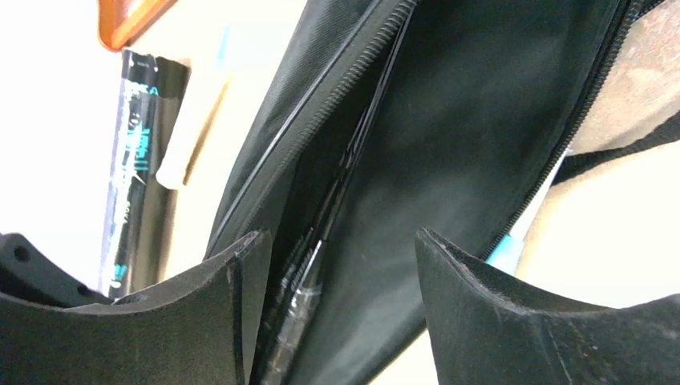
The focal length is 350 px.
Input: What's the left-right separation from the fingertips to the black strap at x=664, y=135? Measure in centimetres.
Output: 14.3 cm to the right
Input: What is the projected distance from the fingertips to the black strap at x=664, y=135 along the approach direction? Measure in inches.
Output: 1.4 in
